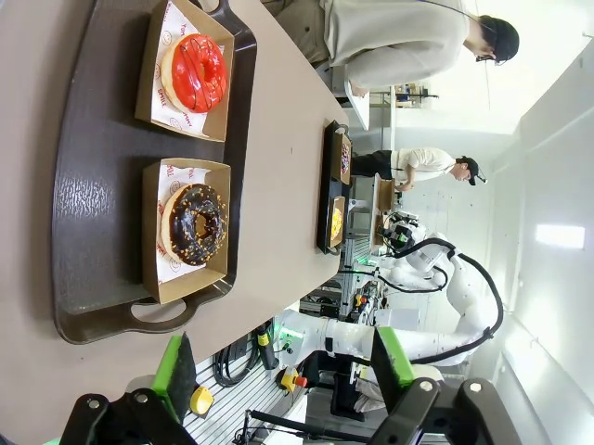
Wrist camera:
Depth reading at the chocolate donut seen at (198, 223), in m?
0.36 m from the camera.

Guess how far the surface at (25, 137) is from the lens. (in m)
0.19 m or so.

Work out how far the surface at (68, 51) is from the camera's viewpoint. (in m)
0.21 m.

